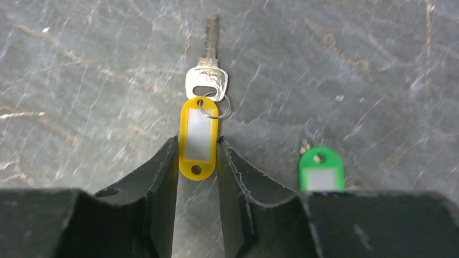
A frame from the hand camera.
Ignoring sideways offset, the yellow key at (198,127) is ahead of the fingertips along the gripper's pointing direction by 0.9 centimetres.
